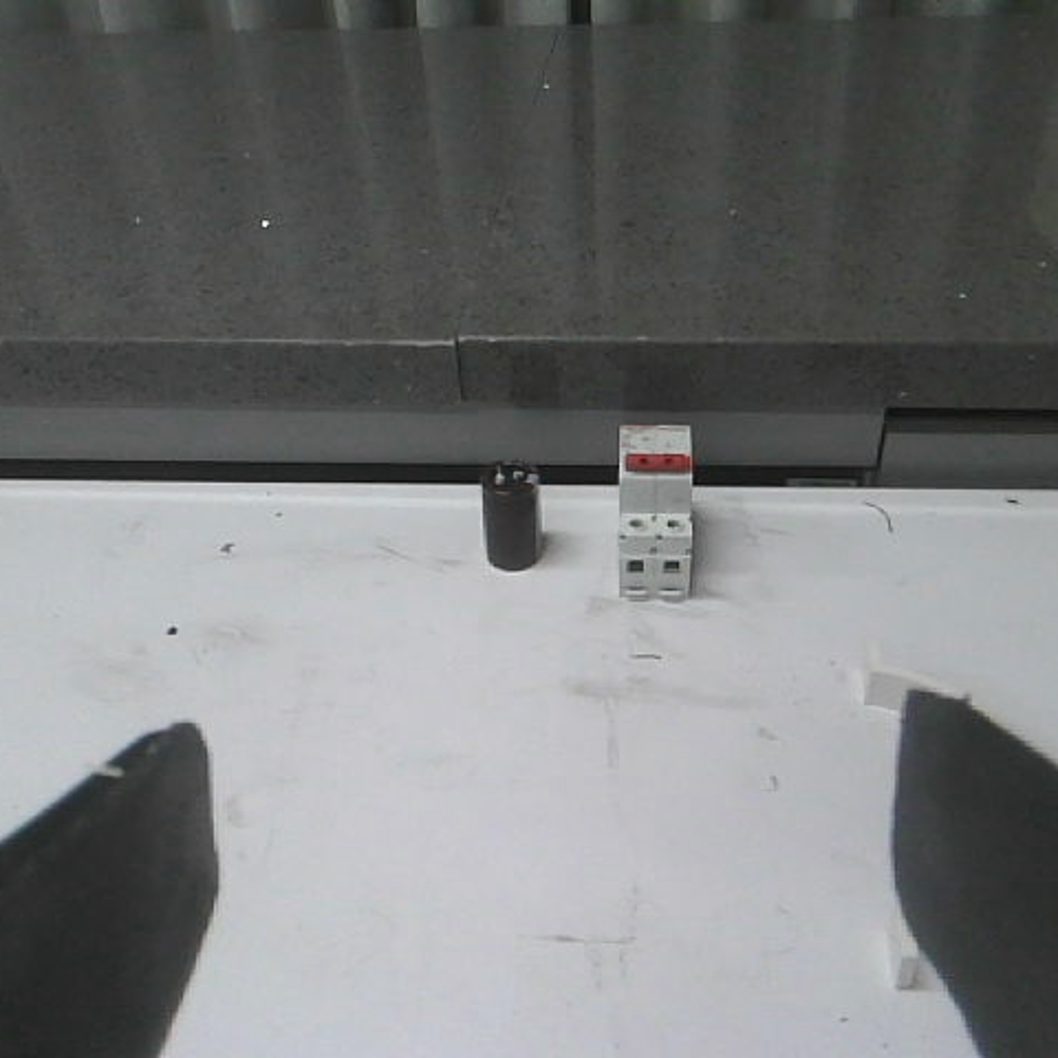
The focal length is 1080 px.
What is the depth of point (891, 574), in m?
0.553
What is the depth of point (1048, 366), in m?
0.543
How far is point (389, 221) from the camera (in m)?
0.684
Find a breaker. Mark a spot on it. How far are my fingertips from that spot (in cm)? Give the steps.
Where the fingertips would meet: at (569, 801), depth ≈ 11.7 cm
Breaker: at (653, 463), depth ≈ 52.1 cm
Forward = object depth − fingertip depth = 52.1 − 11.7 = 40.4 cm
Right of the fingertips ≈ 5.1 cm
Down from the fingertips ≈ -5.1 cm
Distance = √(forward² + right² + down²) = √(40.4² + 5.1² + (-5.1)²) = 41.0 cm
